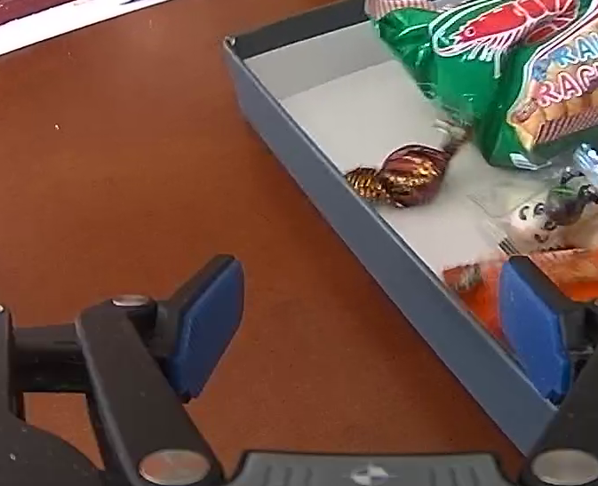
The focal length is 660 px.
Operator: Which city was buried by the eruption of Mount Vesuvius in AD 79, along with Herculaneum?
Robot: Pompeii was buried along with Herculaneum in that eruption.
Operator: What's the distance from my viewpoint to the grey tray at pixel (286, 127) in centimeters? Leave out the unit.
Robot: 24.5
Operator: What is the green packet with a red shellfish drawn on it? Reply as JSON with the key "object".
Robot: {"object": "bag of prawn crackers"}
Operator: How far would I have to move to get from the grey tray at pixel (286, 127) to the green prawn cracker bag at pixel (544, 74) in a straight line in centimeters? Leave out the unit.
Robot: 9.7
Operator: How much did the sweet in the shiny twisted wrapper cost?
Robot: I can't tell what the sweet cost from the photo.
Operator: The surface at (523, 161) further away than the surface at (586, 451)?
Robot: Yep
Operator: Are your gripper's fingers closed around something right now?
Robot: No, they're open and empty.
